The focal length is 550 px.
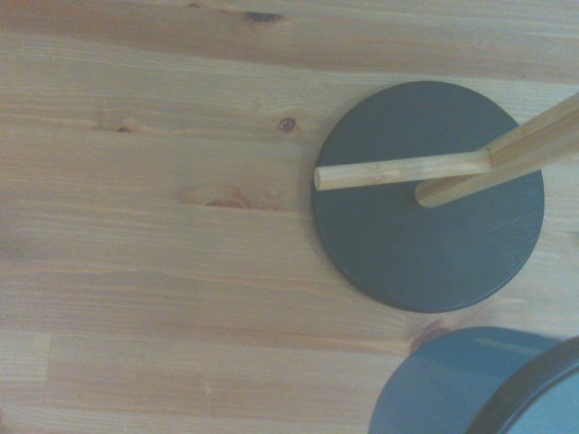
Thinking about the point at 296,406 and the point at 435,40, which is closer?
the point at 296,406

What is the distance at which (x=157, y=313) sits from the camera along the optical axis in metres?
0.366

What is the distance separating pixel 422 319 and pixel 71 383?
0.235 m

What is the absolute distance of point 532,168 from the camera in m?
0.223

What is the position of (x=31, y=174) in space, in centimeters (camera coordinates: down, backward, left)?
(-2.8, -37.3, 17.5)

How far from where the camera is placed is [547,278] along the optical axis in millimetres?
378

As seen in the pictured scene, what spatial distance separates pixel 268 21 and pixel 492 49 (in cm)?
16.1

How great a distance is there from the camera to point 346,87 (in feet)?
1.270

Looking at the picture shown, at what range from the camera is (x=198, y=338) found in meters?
0.365

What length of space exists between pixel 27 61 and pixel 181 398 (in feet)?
0.829

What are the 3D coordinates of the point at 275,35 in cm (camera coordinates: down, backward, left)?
(-12.8, -38.9, 1.1)

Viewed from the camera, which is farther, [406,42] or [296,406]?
[406,42]

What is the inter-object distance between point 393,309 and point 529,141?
190 mm

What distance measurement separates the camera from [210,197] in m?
0.376

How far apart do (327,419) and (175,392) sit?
0.101m

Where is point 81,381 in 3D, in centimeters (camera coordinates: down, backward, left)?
(10.7, -36.0, 13.6)

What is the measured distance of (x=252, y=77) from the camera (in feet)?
1.264

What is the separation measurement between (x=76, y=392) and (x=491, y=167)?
11.40 inches

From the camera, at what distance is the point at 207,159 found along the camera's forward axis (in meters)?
0.378

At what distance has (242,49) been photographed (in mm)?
387
